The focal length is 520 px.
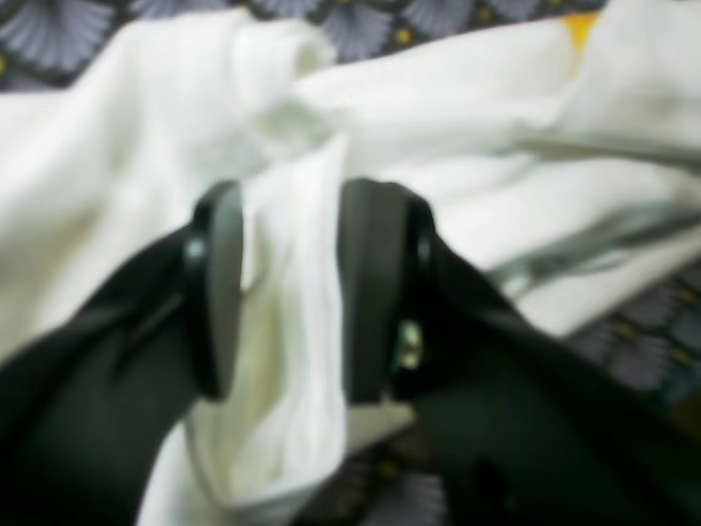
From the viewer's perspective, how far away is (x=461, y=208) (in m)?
0.166

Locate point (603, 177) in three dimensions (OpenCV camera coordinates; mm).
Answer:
(90, -31, 196)

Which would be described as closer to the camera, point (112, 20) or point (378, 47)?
point (112, 20)

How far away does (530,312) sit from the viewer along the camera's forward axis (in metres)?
0.203

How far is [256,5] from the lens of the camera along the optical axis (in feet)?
0.564

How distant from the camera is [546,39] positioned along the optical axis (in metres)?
0.185

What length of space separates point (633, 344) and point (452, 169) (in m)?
0.124

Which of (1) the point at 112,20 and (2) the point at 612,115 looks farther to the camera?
(2) the point at 612,115

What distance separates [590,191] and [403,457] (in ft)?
0.371

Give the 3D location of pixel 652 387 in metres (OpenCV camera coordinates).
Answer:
(0.124, 0.051, 0.230)

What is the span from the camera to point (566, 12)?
0.232m

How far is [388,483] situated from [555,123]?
131 millimetres

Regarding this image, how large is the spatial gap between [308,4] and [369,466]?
0.160m

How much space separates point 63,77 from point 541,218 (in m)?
0.156

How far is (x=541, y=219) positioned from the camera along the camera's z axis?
0.180m

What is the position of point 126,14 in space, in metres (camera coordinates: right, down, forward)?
(-0.068, -0.076, 0.151)

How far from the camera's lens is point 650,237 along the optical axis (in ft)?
0.731

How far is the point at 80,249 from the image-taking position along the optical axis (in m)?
0.128

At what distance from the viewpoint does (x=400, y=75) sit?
0.522 feet

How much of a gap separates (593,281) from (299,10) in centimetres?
15.4
